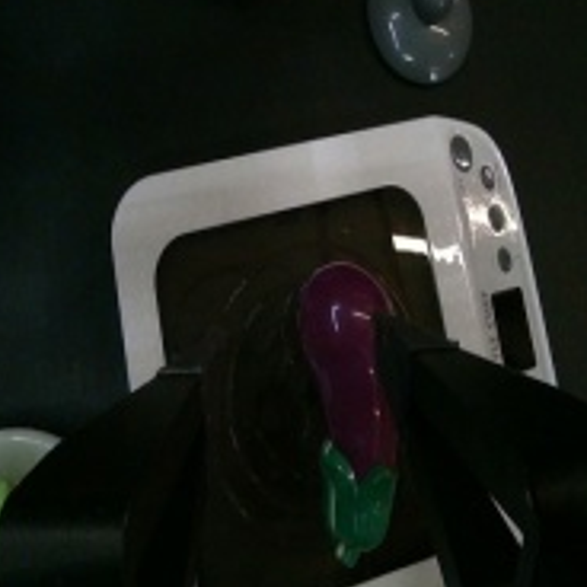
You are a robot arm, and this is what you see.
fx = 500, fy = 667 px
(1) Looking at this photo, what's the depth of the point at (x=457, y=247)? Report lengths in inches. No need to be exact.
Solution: Approximately 9 in.
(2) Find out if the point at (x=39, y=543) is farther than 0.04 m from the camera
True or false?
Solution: True
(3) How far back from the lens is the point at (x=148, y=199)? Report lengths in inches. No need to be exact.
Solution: Approximately 8 in.
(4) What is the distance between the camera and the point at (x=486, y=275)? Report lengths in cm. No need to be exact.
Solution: Around 23 cm.
